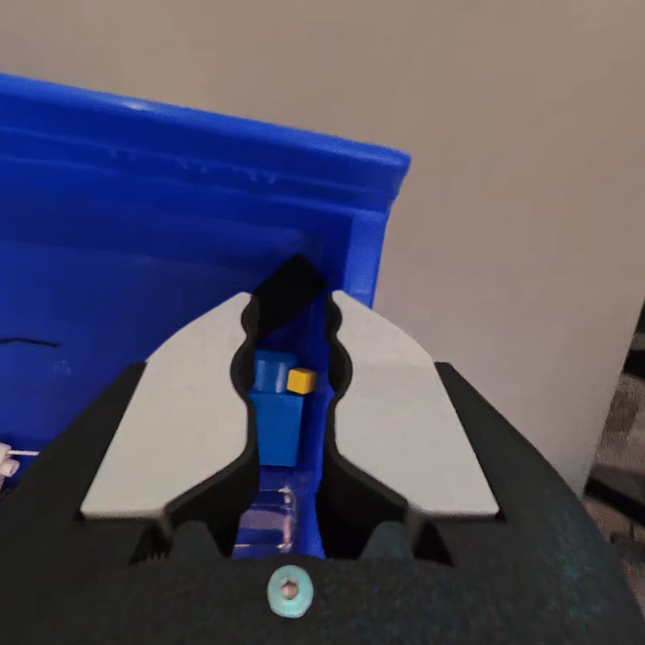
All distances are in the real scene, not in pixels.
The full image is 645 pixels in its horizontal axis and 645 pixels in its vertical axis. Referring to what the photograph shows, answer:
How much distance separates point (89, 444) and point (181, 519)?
25 mm

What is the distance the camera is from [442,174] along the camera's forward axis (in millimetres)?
224

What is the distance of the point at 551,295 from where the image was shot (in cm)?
24.7

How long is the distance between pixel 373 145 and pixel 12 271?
0.622ft

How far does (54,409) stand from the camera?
198 millimetres

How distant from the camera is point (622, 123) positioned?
9.46 inches

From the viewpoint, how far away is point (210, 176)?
0.449 feet

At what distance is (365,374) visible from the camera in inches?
3.59

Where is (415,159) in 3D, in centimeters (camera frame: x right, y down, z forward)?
(5.1, -9.2, 22.0)

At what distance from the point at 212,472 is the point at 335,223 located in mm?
140

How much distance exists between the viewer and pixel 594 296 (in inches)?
9.96

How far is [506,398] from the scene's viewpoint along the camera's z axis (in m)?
0.251

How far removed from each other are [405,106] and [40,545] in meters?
0.238

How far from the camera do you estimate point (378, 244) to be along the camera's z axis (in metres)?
0.170

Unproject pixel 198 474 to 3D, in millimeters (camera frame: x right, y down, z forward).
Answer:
(-22, 27, 66)

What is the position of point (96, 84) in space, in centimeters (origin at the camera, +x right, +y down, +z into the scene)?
(-11.4, -11.9, 18.4)
